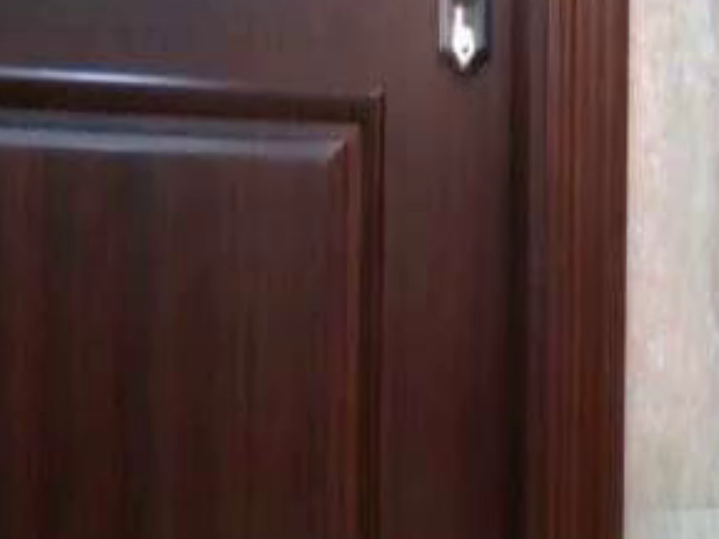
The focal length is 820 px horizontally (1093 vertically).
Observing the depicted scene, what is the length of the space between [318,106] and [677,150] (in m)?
0.31

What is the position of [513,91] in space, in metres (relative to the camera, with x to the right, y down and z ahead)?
(0.136, -0.117, 0.714)

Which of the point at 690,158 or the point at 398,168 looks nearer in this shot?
the point at 690,158

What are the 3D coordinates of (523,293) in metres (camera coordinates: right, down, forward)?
(0.135, 0.014, 0.658)

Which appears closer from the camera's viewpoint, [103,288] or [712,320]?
[712,320]

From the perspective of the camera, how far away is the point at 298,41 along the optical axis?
73.7 cm

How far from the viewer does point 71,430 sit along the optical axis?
73.2 cm

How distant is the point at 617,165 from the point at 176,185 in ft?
1.22

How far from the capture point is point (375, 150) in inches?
28.85

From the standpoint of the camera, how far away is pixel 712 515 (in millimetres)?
609

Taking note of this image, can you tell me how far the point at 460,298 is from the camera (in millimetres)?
725

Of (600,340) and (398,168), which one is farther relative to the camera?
(398,168)

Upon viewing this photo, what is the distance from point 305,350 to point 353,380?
0.04 meters

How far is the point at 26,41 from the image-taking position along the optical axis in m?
0.74

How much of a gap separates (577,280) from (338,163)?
0.767ft

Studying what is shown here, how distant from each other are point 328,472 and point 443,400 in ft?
0.36

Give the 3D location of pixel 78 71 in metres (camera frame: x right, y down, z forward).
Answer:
(-0.224, -0.121, 0.741)

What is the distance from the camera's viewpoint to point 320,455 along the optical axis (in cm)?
72.6

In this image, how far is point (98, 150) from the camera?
0.74 m

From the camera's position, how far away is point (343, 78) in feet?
2.41

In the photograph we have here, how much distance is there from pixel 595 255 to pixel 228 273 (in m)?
0.31
